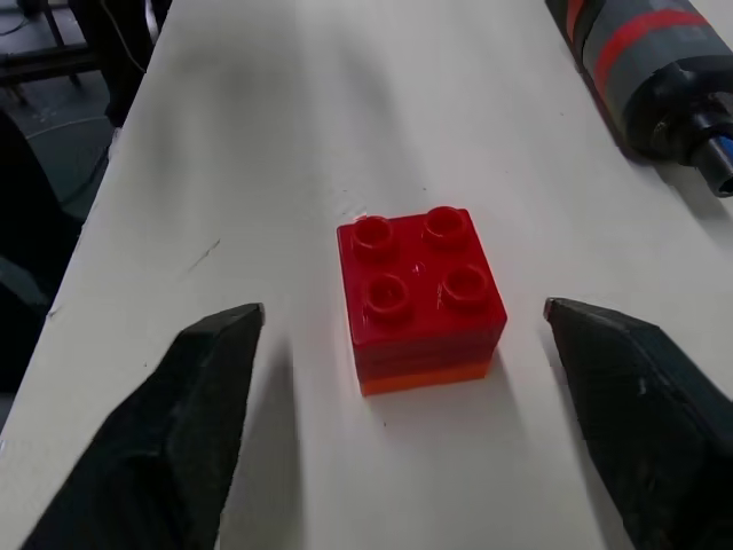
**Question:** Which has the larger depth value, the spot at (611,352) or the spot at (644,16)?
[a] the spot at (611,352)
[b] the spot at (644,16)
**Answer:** [b]

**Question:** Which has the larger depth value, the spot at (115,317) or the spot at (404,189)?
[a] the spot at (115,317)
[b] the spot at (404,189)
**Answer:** [b]

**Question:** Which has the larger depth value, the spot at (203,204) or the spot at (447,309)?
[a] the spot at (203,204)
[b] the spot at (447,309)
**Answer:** [a]

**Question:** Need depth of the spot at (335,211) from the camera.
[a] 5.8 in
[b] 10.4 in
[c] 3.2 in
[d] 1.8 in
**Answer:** [a]

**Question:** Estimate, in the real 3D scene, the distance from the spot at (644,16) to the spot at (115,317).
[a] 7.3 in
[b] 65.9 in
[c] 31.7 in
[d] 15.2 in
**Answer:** [a]

